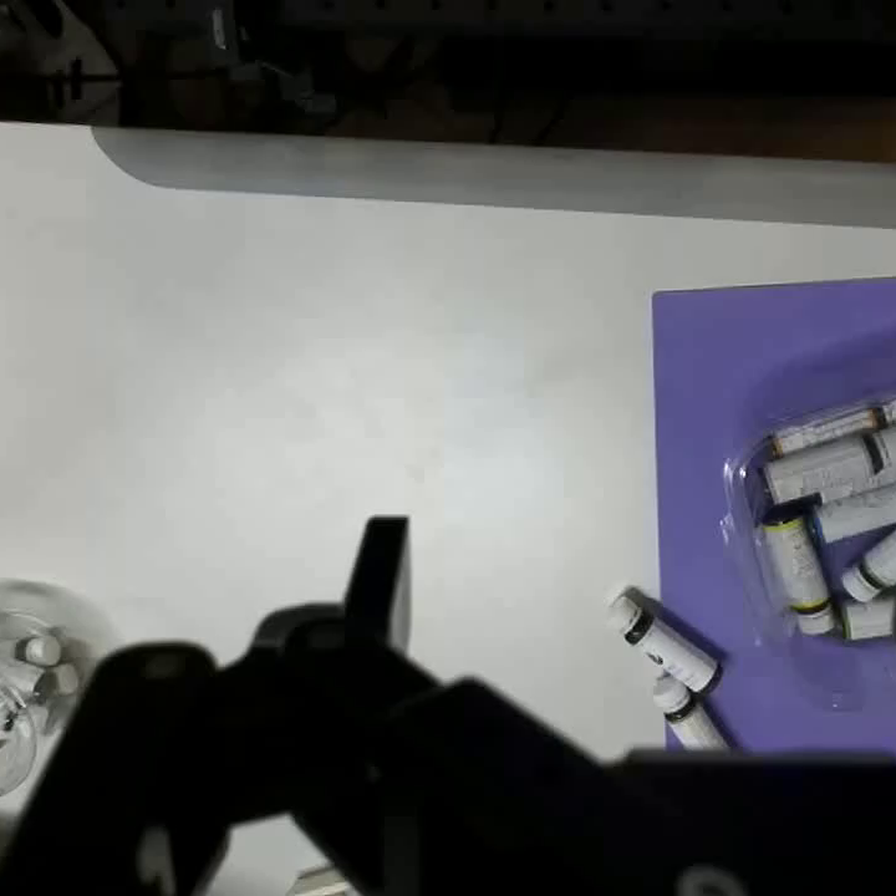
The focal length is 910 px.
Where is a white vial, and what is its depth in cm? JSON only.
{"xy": [675, 655], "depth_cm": 57.3}
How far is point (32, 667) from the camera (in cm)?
66.1
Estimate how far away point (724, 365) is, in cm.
54.4
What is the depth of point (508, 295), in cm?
55.5
